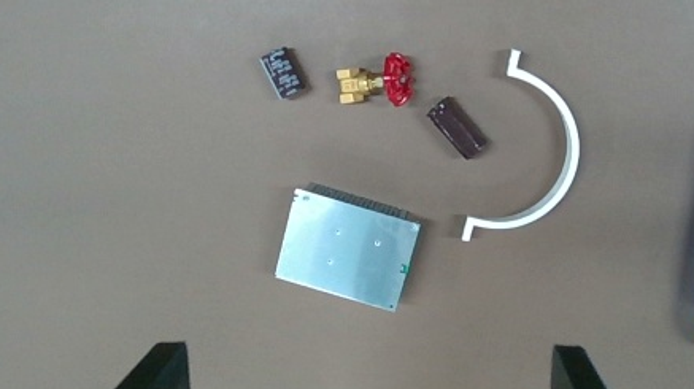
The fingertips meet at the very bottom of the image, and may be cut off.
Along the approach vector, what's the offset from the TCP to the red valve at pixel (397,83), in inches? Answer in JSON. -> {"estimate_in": 17}
